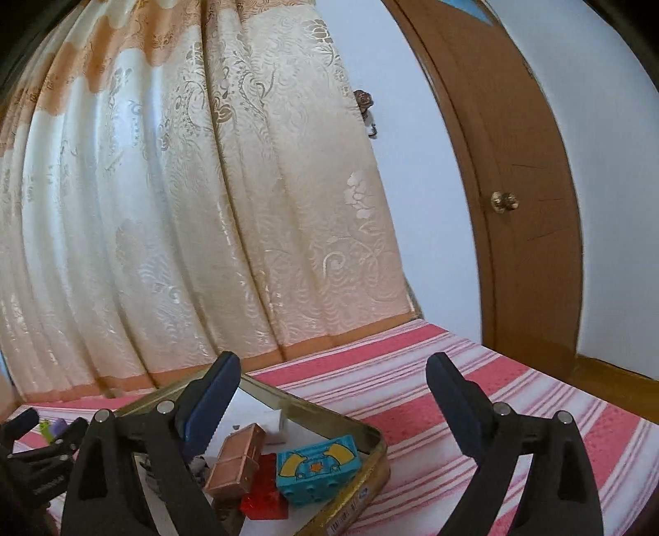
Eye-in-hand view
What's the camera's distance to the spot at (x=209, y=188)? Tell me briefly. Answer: Estimated at 33.4 cm.
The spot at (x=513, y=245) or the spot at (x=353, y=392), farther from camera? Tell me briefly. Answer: The spot at (x=513, y=245) is further.
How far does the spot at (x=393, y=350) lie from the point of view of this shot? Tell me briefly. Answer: It's about 38.5 cm away.
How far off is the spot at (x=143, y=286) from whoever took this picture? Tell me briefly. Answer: 33.1 cm, roughly.
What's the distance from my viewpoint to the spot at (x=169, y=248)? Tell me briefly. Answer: Estimated at 33.6 cm.
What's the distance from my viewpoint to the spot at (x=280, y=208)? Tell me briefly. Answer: I'd say 36.1 cm.
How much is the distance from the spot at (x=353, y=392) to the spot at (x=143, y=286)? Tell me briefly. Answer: About 36.5 cm apart.
